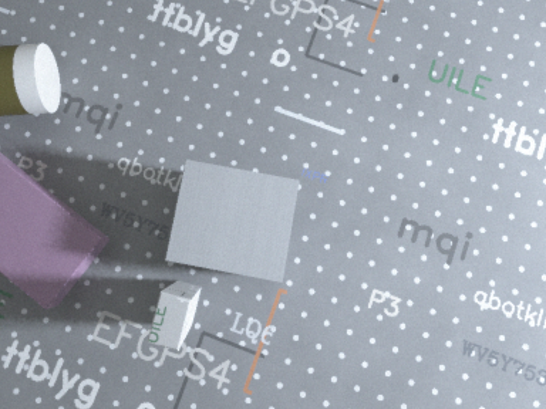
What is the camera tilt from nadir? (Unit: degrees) around 7°
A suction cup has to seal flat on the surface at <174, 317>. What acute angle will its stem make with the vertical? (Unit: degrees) around 0°
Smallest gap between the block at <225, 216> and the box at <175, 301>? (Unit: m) around 0.016 meters
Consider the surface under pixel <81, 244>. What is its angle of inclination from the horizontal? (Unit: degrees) around 0°
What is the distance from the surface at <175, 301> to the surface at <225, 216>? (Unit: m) around 0.065 meters
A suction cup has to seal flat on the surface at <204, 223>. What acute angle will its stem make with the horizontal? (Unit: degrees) around 90°
